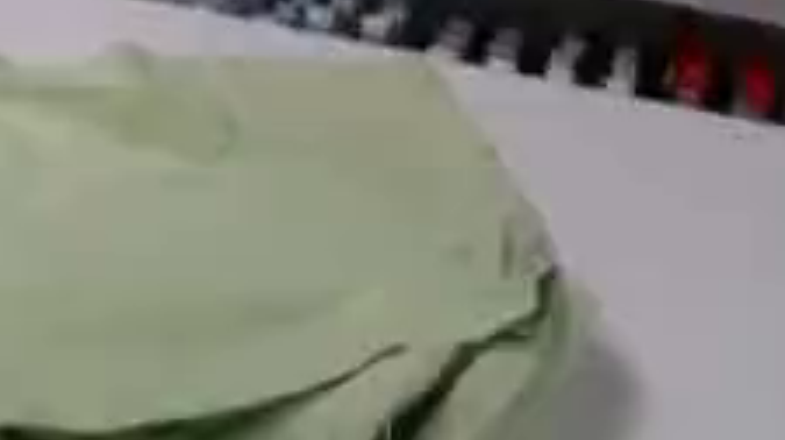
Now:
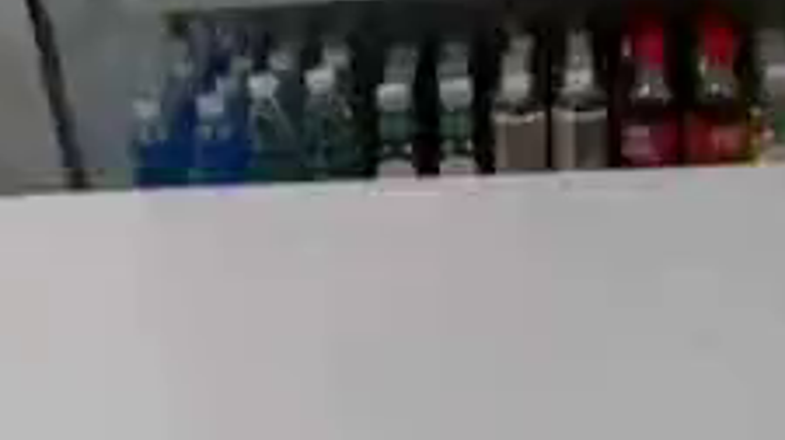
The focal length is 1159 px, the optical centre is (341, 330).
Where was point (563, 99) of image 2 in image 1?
hidden
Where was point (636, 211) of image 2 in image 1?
[647, 129]
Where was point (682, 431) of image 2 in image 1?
[642, 279]
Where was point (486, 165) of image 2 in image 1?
hidden
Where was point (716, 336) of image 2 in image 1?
[693, 226]
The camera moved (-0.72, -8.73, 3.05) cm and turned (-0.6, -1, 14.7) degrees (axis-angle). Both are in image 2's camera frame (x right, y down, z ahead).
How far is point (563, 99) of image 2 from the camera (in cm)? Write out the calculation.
In image 1: hidden, so can't triangulate
Estimated depth ≈ 130.1 cm
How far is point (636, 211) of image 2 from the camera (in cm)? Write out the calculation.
In image 1: (647, 129)
Lens distortion: small
With the camera's turn undone = (647, 129) rotated by (0.6, 1, -14.7) degrees = (606, 42)
Parallax in y = 42 − 211 = -169 px
Pixels from centre = 42 − 330 = -288 px
Depth = (focal length × move down − pixels from centre × move ahead) ÷ parallax = (1159 × (-8.73) − (-288) × 3.05) ÷ (-169) = (-10118.07 − (-878.4)) ÷ (-169) = -9239.67 ÷ (-169) = 54.7 cm
